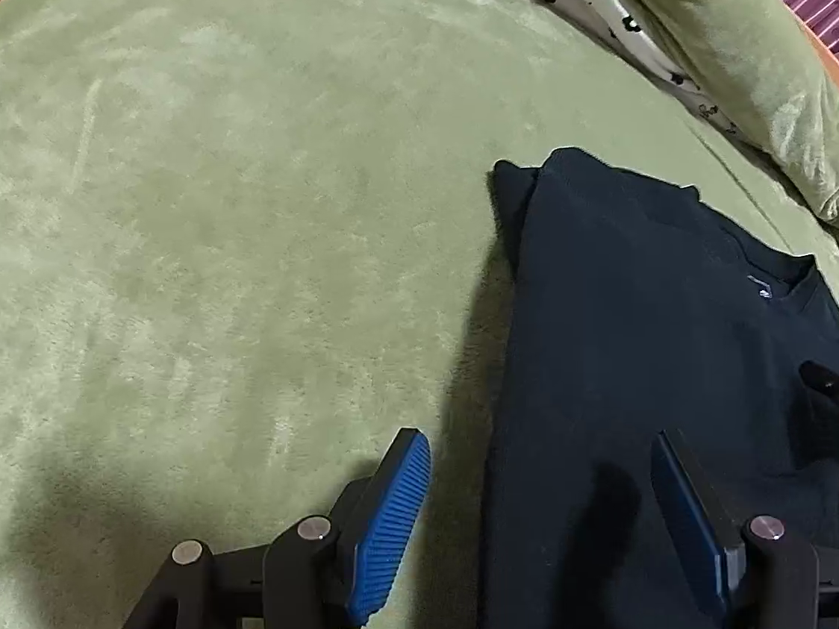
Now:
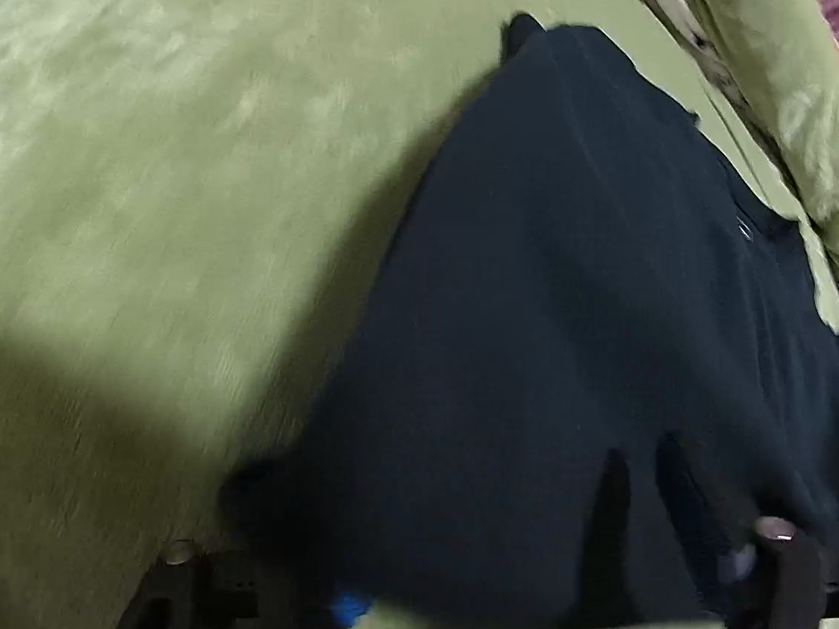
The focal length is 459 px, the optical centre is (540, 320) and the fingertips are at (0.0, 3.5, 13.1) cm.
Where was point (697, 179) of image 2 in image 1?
[712, 274]
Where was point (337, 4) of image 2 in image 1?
[321, 243]
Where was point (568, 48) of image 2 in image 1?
[557, 202]
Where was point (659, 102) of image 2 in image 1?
[657, 198]
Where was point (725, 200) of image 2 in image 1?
[742, 274]
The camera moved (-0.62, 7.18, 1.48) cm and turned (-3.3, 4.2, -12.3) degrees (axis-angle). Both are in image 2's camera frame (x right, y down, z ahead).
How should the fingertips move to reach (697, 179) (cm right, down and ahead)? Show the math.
Match in image 1: (712, 274)
Lens distortion: too large to triangulate
Depth: about 28.4 cm
Right of the camera: about 10.5 cm
Down from the camera: about -9.5 cm
From the fingertips = (right, down, depth) - fingertips = (10.5, -9.5, 28.4) - (0.0, 3.5, 13.1) = (10.5, -13.0, 15.3) cm
Between the fingers? no
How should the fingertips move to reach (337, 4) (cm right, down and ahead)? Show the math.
Match in image 1: (321, 243)
Lens distortion: too large to triangulate
Depth: about 14.2 cm
Right of the camera: about -8.3 cm
Down from the camera: about -13.1 cm
From the fingertips = (right, down, depth) - fingertips = (-8.3, -13.1, 14.2) - (0.0, 3.5, 13.1) = (-8.3, -16.6, 1.1) cm
Between the fingers? no
